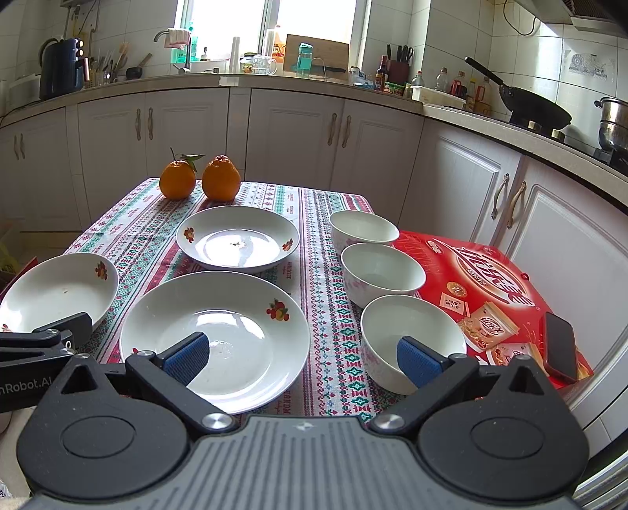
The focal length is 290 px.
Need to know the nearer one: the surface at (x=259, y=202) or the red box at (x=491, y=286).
The red box at (x=491, y=286), I think.

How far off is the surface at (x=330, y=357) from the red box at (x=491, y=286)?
I'd say 37.3 centimeters.

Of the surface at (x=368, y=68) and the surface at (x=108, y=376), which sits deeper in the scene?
the surface at (x=368, y=68)

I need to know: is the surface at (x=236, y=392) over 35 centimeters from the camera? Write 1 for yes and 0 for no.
0

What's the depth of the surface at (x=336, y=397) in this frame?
I'd say 25.1 centimeters.

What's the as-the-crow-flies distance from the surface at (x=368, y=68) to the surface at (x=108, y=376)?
Best guess: 181.0 centimeters.

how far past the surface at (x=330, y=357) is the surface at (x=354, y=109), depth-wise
The surface at (x=354, y=109) is farther by 78.6 centimeters.

